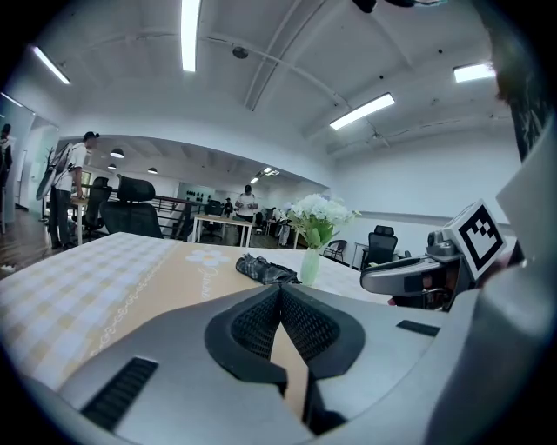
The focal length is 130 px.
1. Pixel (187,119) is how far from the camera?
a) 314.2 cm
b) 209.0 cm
b) 209.0 cm
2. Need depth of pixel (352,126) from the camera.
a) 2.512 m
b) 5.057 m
a) 2.512 m
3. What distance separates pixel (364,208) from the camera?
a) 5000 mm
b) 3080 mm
b) 3080 mm
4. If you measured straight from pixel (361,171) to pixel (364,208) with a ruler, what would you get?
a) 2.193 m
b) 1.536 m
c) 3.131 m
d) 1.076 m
d) 1.076 m
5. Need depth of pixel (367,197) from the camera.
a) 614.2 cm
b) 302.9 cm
b) 302.9 cm
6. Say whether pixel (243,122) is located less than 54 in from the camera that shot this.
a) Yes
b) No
b) No
